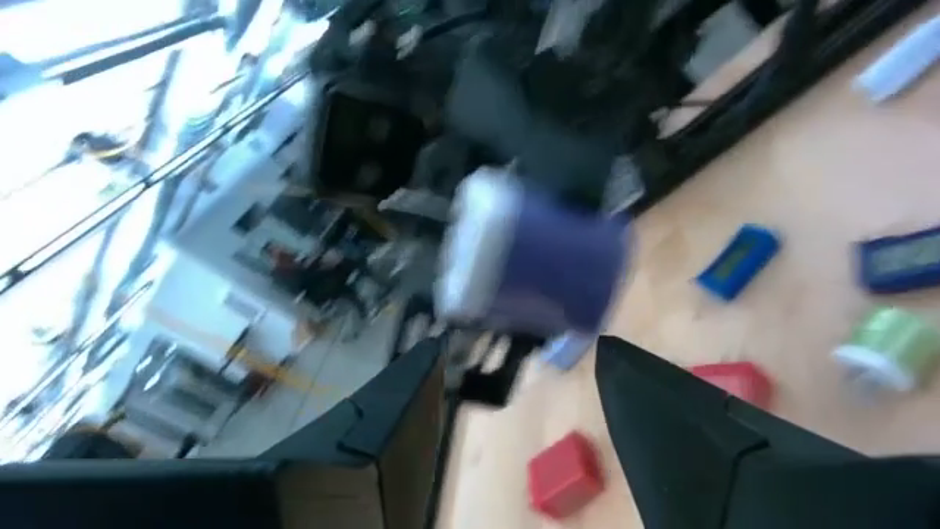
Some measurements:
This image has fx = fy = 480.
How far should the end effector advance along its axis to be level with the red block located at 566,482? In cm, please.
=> 19 centimetres
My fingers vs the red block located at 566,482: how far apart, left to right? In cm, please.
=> Right 6 centimetres
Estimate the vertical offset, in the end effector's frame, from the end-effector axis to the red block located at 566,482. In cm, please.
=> Down 22 centimetres
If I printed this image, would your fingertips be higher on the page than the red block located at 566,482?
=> Yes
